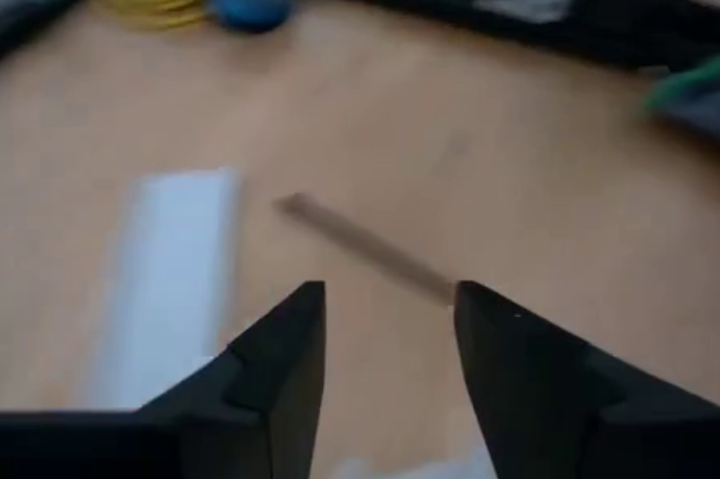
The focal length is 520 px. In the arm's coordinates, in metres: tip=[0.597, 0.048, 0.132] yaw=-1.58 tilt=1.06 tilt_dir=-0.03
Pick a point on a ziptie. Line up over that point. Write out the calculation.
Ziptie: pixel (363, 249)
Spot straight below the gripper: (365, 459)
Gap right in the image ≈ 0.001 m
Gap up in the image ≈ 0.095 m
Image right, in the arm's axes = (cos(yaw), sin(yaw)) = (cos(-1.58), sin(-1.58)) = (-0.009, -1.000)
Image up, in the arm's axes = (-sin(yaw), cos(yaw)) = (1.000, -0.009)
Move = gap right × image right + gap up × image up = 0.001 × (-0.009, -1.000) + 0.095 × (1.000, -0.009) = (0.095, -0.002) m
New position = tip + move = (0.597, 0.048) + (0.095, -0.002) = (0.692, 0.046) m
Distance to move = √(0.095² + (-0.002)²) = 0.095 m
Lined up before moving (within 0.02 m)? 0.095 ≥ 0.02, so no
